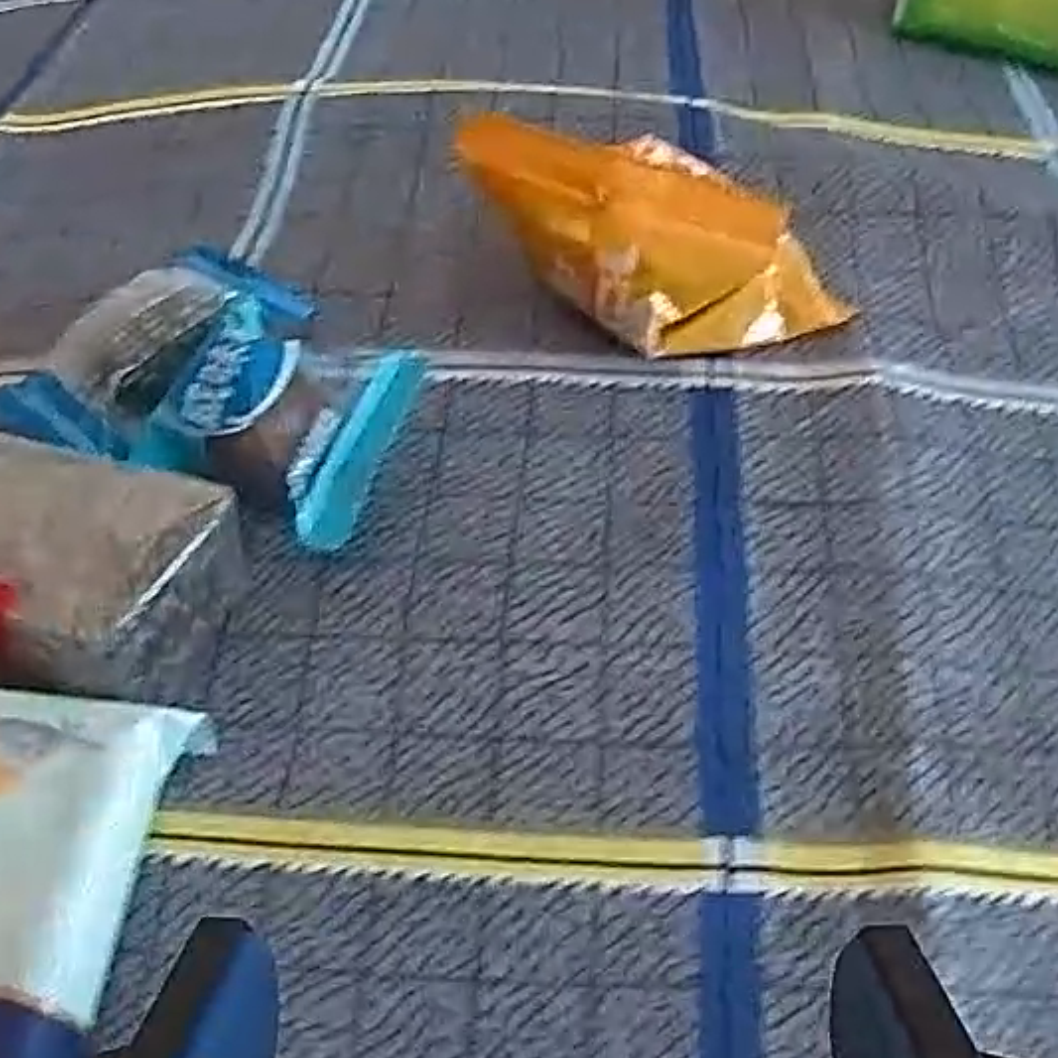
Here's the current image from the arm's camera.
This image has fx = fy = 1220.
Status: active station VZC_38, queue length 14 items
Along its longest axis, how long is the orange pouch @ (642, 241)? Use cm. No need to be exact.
9 cm.
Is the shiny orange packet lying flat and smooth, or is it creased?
It is creased and puffed up rather than flat and smooth.
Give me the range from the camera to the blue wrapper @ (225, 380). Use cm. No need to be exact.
21 cm.
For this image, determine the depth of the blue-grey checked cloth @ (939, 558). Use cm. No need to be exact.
21 cm.
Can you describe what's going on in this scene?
Several packages lie on a grey checked cloth with blue, yellow and white stripes. A shiny orange packet sits near the top, with a blue packet, a brownish box-like item and a pale package along the left, and part of something green in the top right corner. Two dark gripper tips poke in at the bottom.
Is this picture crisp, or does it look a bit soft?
It looks rather soft and smeared, with fine details and lettering hard to make out.
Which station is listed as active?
VZC_38
